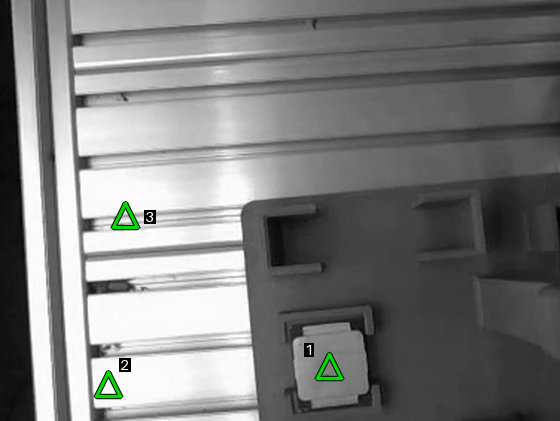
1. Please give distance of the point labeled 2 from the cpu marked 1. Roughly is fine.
Best guess: 142 mm.
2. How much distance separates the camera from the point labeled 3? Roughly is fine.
Roughly 386 mm.
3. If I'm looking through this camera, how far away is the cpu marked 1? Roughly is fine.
It's 346 mm away.
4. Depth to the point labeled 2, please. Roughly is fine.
Roughly 376 mm.
